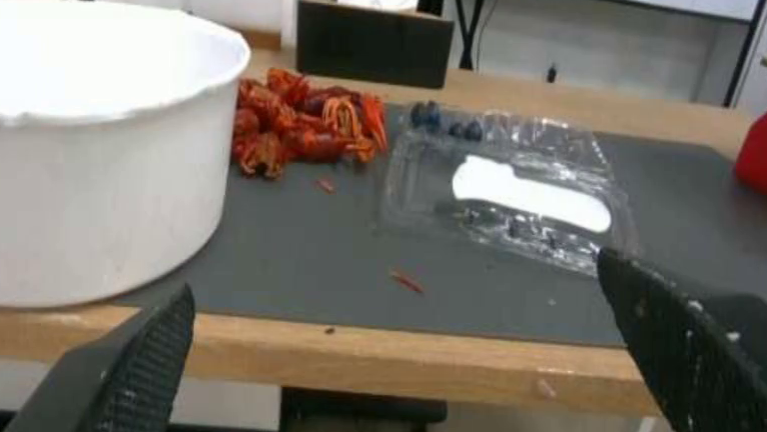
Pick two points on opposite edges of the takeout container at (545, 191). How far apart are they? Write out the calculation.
Real span ≈ 20.3 cm
Endpoints: (390, 154), (631, 212)
Apparent span = sqrt((631 - 390)^2 + (212 - 154)^2) = 248 px
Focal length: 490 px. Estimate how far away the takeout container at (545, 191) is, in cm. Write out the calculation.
Depth = focal length * real span / apparent span = 490 * 20.3 / 248 = 40.1 cm
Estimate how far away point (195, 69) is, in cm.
38.1
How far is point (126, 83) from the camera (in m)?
0.393
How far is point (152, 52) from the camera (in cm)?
39.1
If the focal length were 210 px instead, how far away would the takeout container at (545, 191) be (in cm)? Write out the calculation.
Depth = focal length * real span / apparent span = 210 * 20.3 / 248 = 17.2 cm
